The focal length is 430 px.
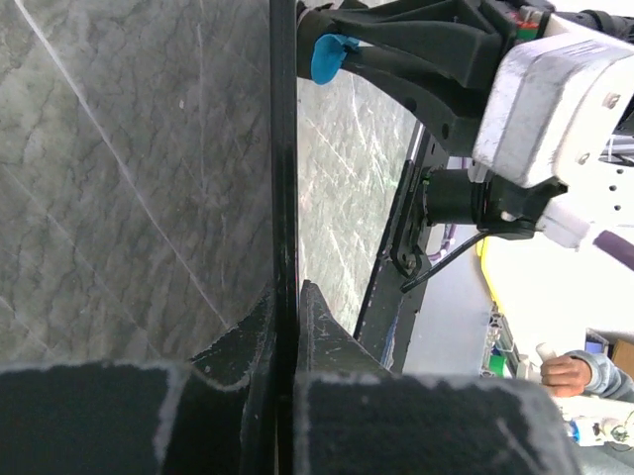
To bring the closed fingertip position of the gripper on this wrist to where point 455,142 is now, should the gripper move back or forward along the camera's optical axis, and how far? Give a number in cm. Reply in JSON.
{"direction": "forward", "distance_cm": 5.1}

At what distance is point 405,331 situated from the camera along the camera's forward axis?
1.598 ft

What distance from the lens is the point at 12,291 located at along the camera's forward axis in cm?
16.8

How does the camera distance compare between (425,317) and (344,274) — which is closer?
(344,274)

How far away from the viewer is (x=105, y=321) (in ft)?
0.656

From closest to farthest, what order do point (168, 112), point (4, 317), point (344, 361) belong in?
point (344, 361) → point (4, 317) → point (168, 112)

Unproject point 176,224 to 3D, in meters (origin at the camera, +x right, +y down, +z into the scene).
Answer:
(-0.076, -0.007, 0.231)

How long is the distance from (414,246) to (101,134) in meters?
0.357

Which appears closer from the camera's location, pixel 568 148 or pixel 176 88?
pixel 568 148

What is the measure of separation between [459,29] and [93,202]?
0.589ft

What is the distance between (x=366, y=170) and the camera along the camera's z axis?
0.400 metres

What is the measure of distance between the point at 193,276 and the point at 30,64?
0.125 meters

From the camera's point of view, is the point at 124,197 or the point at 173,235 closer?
the point at 124,197

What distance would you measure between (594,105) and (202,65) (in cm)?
19.3

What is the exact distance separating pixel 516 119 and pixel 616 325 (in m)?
2.295

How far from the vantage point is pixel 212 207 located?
0.821 feet

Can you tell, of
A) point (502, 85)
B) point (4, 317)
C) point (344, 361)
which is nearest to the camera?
point (344, 361)

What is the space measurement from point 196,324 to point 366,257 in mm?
203

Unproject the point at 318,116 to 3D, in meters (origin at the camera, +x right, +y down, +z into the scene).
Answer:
(0.001, -0.094, 0.334)

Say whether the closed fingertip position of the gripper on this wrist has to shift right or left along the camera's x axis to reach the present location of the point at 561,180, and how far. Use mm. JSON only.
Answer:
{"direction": "right", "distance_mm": 90}

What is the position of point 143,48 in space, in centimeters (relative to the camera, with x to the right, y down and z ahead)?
(-8.5, -9.3, 20.9)

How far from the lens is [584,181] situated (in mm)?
152

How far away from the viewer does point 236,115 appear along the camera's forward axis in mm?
262

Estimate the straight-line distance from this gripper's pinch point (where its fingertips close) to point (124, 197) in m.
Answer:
0.109

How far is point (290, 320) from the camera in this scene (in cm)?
10.4

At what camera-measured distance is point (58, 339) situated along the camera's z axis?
7.21 inches

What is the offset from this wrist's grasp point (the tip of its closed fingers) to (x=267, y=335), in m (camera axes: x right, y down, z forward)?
(-0.004, 0.003, -0.056)
